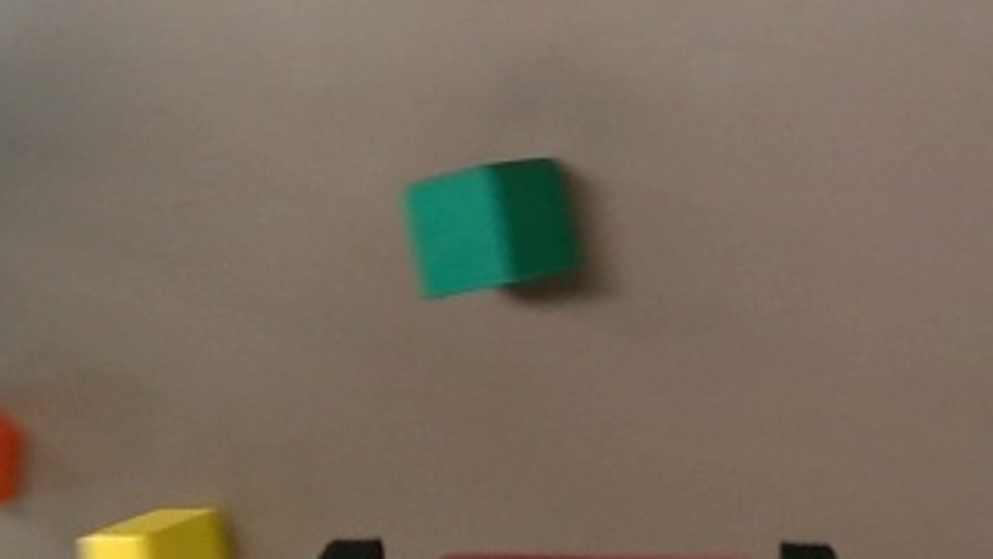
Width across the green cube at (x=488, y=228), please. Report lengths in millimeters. I'd put it at 67 mm.
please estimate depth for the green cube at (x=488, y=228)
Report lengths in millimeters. Maybe 490 mm.
